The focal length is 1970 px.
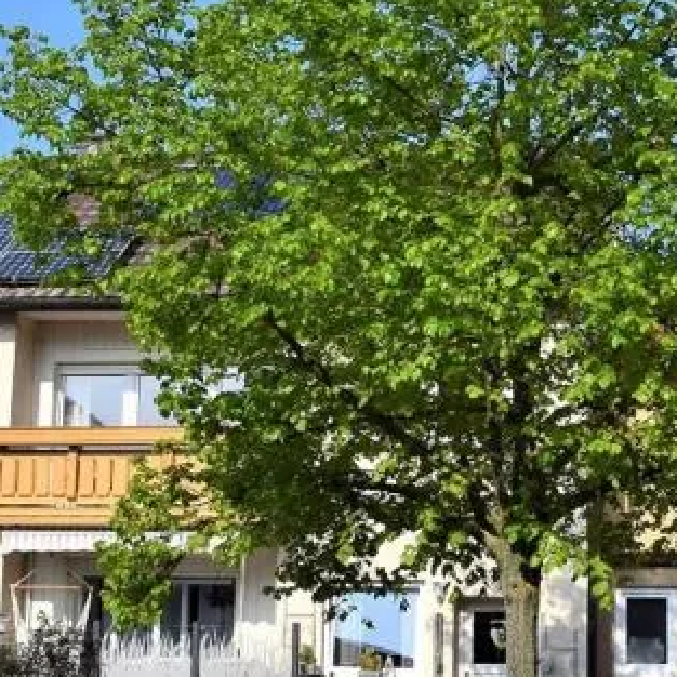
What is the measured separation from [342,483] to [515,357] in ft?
8.16

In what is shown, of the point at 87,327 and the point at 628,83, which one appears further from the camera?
the point at 87,327

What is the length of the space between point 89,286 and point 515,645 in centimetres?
516

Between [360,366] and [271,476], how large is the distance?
6.62 feet

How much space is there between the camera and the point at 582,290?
15339 millimetres

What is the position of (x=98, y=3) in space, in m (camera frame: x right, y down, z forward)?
(-2.26, -3.15, 18.33)

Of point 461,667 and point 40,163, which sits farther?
point 461,667

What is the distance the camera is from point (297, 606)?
1110 inches

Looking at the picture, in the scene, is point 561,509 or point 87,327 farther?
point 87,327

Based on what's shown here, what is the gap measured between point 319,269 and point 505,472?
3256 millimetres

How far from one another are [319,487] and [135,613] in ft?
6.78

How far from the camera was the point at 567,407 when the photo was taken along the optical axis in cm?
1734

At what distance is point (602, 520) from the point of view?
64.0ft

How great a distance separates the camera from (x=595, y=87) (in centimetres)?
1673

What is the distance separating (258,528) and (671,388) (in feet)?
14.2

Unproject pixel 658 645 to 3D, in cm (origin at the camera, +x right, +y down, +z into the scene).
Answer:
(454, 435, 2831)

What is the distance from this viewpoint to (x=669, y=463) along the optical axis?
16924 millimetres

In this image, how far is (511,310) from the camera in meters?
15.5

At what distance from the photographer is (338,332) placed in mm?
16463

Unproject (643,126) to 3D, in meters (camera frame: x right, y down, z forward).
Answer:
(2.54, -1.77, 16.39)

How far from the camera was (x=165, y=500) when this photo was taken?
18.9 m
